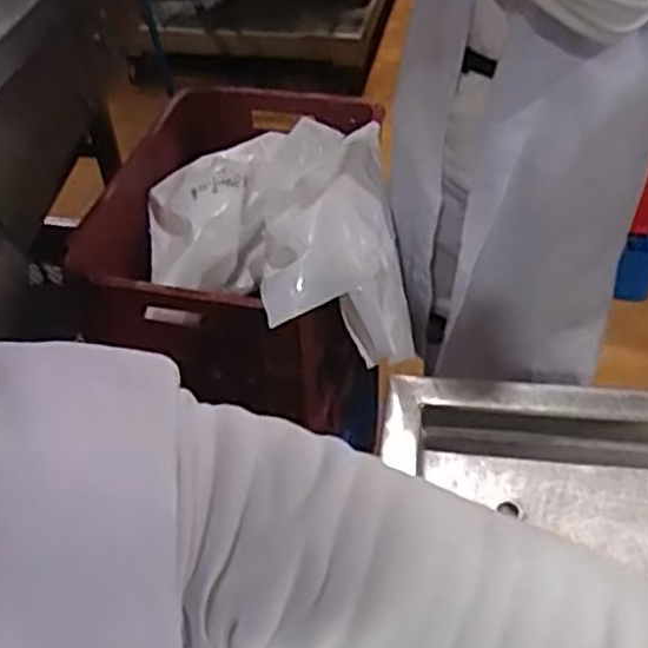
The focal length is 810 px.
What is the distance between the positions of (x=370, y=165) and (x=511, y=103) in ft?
0.845

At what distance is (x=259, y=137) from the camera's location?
1.309 m

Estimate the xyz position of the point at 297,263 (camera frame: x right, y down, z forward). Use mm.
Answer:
(-33, -75, 1011)

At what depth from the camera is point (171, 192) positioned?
121.7 cm

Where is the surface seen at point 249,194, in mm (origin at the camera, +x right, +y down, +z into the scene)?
(-112, -192, 1216)

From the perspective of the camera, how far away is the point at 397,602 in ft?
0.770

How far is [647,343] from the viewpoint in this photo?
6.310 feet

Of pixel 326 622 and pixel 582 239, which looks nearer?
pixel 326 622

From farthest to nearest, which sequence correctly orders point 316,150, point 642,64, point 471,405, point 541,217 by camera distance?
point 316,150 → point 541,217 → point 642,64 → point 471,405

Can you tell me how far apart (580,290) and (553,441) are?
1.380ft

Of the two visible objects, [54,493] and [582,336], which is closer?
[54,493]

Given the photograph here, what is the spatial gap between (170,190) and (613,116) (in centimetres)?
62.6

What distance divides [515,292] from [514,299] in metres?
0.012

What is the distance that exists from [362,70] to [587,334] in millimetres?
1838

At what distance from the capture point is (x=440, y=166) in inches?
44.59

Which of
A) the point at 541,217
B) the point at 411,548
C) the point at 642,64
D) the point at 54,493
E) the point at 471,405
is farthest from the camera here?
the point at 541,217

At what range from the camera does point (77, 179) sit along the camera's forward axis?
1.496 m

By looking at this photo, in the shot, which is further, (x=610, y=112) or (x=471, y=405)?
(x=610, y=112)

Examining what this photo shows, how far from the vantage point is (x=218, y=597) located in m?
0.251

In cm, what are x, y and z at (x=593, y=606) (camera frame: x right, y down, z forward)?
(7.7, 8.1, 23.2)

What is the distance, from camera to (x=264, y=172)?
1213 mm

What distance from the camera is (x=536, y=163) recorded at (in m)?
1.044

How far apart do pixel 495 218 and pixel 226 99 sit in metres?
0.504
